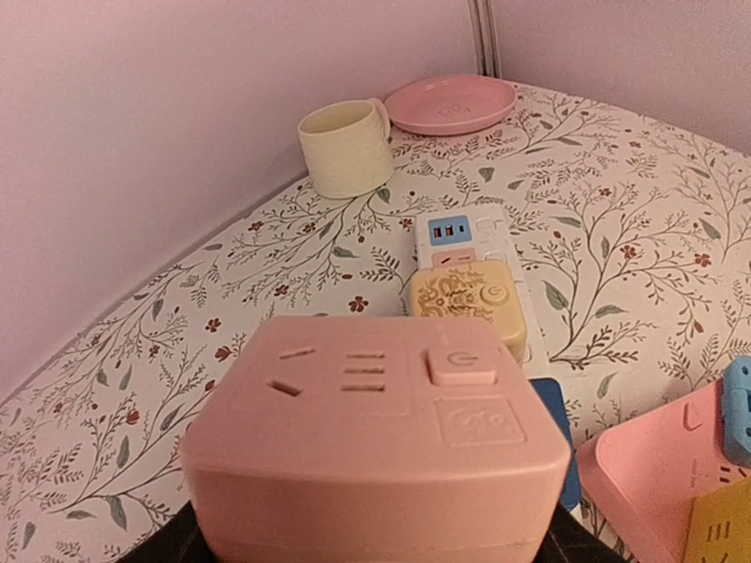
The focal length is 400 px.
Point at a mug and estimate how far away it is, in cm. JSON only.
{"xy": [345, 134], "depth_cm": 39.4}
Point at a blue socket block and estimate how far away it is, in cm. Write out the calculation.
Location: (452, 229)
Edge pixels: (430, 233), (469, 227)
Span in pixels = sqrt((469 - 430)^2 + (233 - 227)^2) = 39 px
Physical span: about 3.3 cm
Depth = focal length * physical span / span in pixels = 400 * 3.3 / 39 = 33.8 cm
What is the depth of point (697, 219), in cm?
30.3
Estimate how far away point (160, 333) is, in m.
0.37
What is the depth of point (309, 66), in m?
0.49
